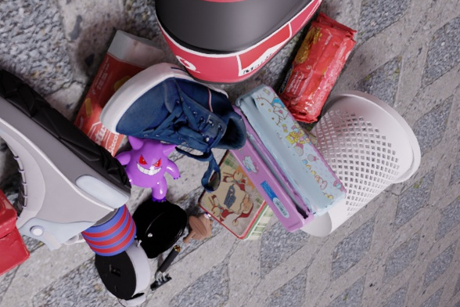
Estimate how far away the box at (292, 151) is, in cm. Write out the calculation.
Edges: (238, 97), (322, 214)
Physical size ≈ 21.9 cm
Size in the image = √((322 - 238)² + (214 - 97)²) = 144 px
Focal length ≈ 720 px
Depth = focal length · physical size / size in the image = 720 · 21.9 / 144 = 109.5 cm
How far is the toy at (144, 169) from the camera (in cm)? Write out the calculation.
Edges: (128, 139), (180, 175)
Physical size ≈ 9.1 cm
Size in the image = √((180 - 128)² + (175 - 139)²) = 63 px
Depth = focal length · physical size / size in the image = 720 · 9.1 / 63 = 104.0 cm
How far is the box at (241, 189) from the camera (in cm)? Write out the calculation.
Edges: (232, 150), (291, 230)
Physical size ≈ 16.3 cm
Size in the image = √((291 - 232)² + (230 - 150)²) = 99 px
Depth = focal length · physical size / size in the image = 720 · 16.3 / 99 = 118.5 cm
